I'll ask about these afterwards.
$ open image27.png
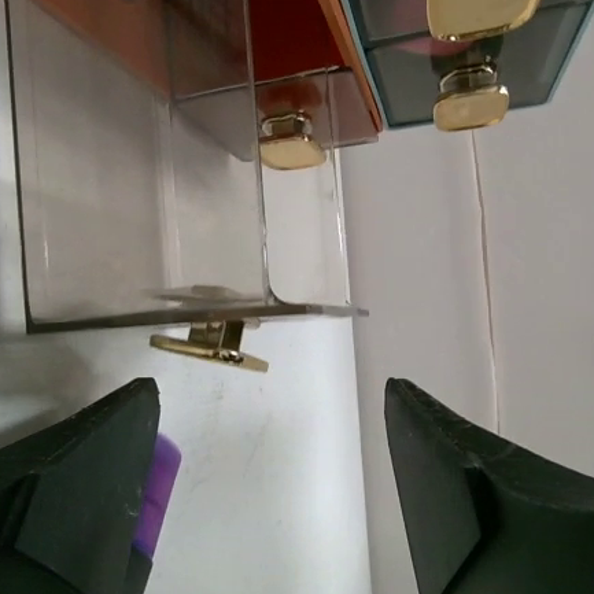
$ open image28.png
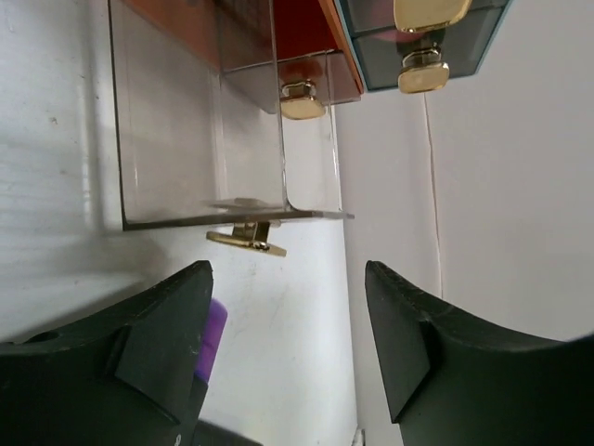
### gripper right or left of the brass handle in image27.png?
left

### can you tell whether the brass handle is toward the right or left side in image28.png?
right

